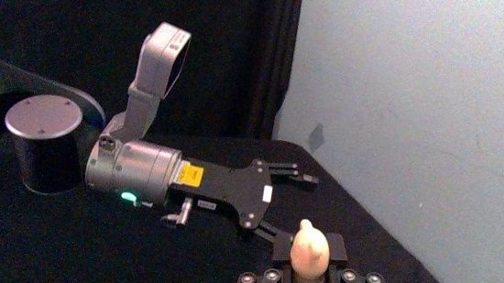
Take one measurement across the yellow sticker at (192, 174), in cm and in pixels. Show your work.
Real size ≈ 2.2 cm
Edge pixels: (180, 171), (202, 178)
Size in pixels = sqrt((202 - 180)^2 + (178 - 171)^2) = 23 px
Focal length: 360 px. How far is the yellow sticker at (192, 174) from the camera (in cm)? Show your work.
Depth = focal length * real size / size in pixels = 360 * 2.2 / 23 = 34.4 cm
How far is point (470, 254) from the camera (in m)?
0.466
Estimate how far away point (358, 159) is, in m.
0.688
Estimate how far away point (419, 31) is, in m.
0.563
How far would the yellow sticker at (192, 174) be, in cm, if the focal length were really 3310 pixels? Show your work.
Depth = focal length * real size / size in pixels = 3310 * 2.2 / 23 = 316.6 cm
